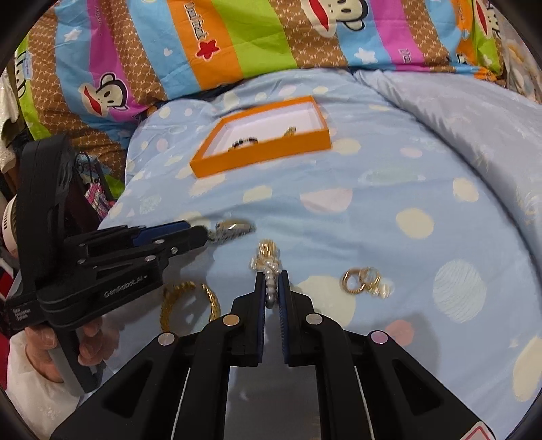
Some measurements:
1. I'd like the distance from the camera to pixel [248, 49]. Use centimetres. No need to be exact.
Pixel [248, 49] sits about 42cm away.
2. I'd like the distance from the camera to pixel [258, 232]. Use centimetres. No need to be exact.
Pixel [258, 232] sits about 19cm away.
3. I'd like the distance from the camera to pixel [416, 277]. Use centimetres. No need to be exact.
Pixel [416, 277] sits about 12cm away.
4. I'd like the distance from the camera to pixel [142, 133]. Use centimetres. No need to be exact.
Pixel [142, 133] sits about 57cm away.
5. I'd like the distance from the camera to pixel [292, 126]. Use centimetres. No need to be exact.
Pixel [292, 126] sits about 35cm away.
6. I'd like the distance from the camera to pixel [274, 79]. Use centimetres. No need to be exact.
Pixel [274, 79] sits about 44cm away.
